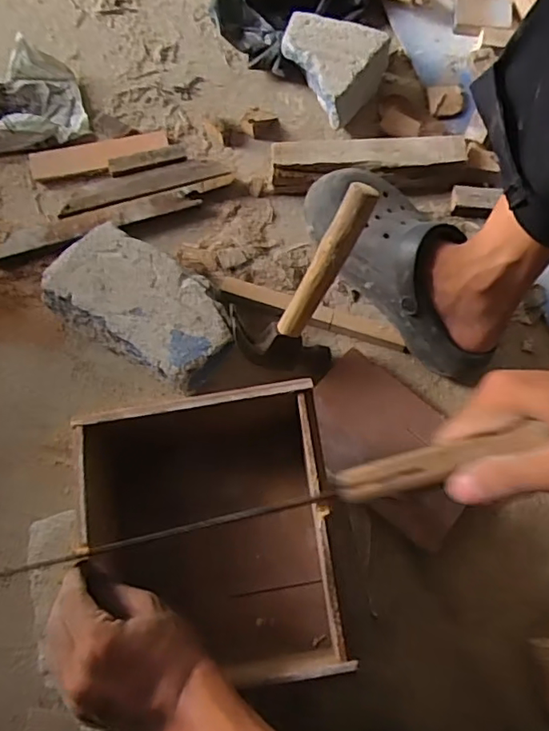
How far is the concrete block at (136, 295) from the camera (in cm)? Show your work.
Edges: (64, 251), (216, 355)
Actual size ≈ 20.7 cm
Size in the image = √((216 − 64)² + (355 − 251)²) = 184 px
Focal length ≈ 560 px
Distance from the camera = focal length × actual size ÷ size in the image = 560 × 20.7 ÷ 184 = 63.0 cm
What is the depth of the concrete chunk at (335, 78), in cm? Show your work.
Edges: (335, 19), (335, 130)
Actual size ≈ 14.6 cm
Size in the image = 130 − 19 = 111 px
Distance from the camera = focal length × actual size ÷ size in the image = 560 × 14.6 ÷ 111 = 73.7 cm
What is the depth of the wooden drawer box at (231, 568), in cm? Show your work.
Edges: (194, 397), (240, 686)
Actual size ≈ 24.5 cm
Size in the image = √((240 − 194)² + (686 − 397)²) = 293 px
Distance from the camera = focal length × actual size ÷ size in the image = 560 × 24.5 ÷ 293 = 46.8 cm
